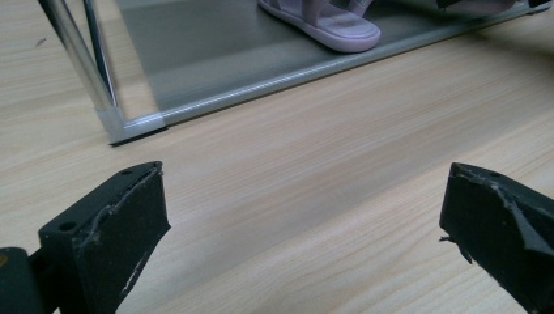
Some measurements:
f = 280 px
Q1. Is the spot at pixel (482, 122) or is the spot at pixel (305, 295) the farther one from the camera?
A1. The spot at pixel (482, 122)

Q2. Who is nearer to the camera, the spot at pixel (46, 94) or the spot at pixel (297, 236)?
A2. The spot at pixel (297, 236)

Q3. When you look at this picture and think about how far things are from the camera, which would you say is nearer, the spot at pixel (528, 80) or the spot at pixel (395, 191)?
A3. The spot at pixel (395, 191)

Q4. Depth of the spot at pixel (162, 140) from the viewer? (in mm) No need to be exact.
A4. 190 mm

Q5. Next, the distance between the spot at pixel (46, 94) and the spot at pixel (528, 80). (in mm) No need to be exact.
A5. 400 mm

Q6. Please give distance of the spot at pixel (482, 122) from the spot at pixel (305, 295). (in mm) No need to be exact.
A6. 185 mm

